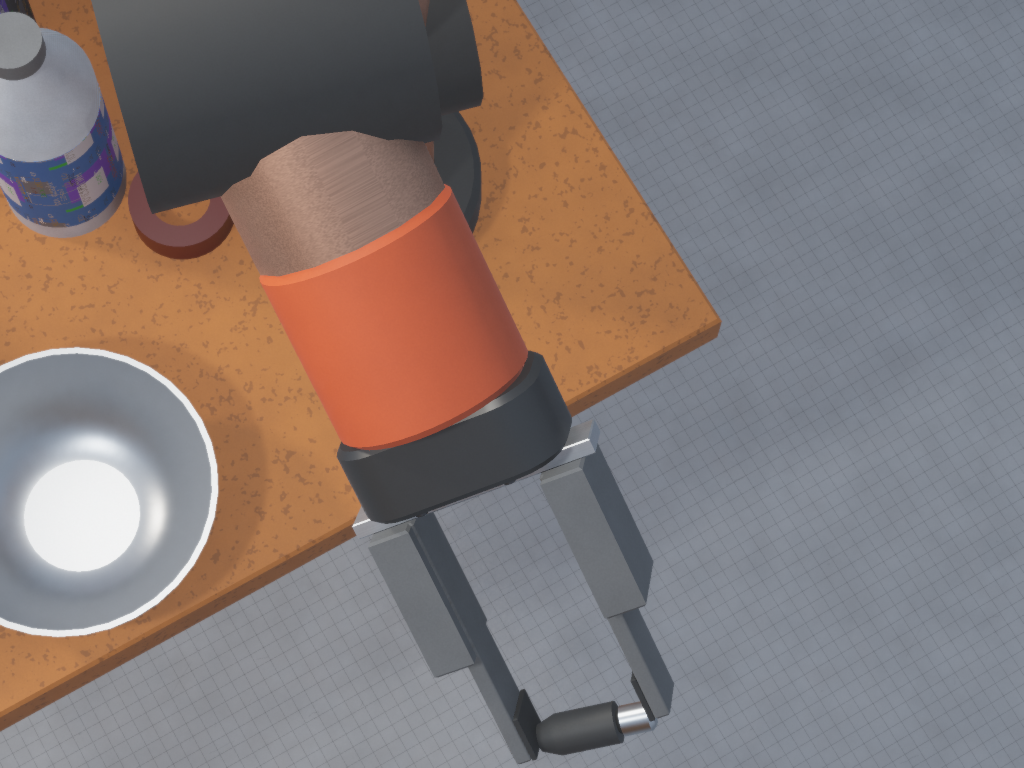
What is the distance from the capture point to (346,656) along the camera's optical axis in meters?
2.217

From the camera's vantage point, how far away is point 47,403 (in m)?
1.288

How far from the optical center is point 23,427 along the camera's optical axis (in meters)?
1.289

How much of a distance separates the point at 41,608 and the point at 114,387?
11.9 cm

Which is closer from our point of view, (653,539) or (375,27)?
(375,27)

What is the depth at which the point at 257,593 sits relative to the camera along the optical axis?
2.233 meters

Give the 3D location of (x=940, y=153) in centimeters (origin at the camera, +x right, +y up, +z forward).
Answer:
(41.0, 22.1, 238.0)

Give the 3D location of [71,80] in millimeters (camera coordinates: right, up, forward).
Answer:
(-216, 149, 1221)

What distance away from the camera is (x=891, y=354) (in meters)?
2.315

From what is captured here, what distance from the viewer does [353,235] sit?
0.816 metres

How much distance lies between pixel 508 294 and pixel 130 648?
273 millimetres

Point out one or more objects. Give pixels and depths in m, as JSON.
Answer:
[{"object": "bottle", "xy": [54, 133], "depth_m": 1.225}, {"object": "bowl", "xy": [96, 490], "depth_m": 1.292}]

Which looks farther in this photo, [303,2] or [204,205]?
[204,205]

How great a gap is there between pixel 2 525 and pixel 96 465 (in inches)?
2.24

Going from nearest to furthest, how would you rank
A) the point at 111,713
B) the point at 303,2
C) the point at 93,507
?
the point at 303,2 → the point at 93,507 → the point at 111,713

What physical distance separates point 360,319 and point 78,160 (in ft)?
1.564

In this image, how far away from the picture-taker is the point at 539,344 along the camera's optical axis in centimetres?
132.5

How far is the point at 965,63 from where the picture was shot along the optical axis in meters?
2.410
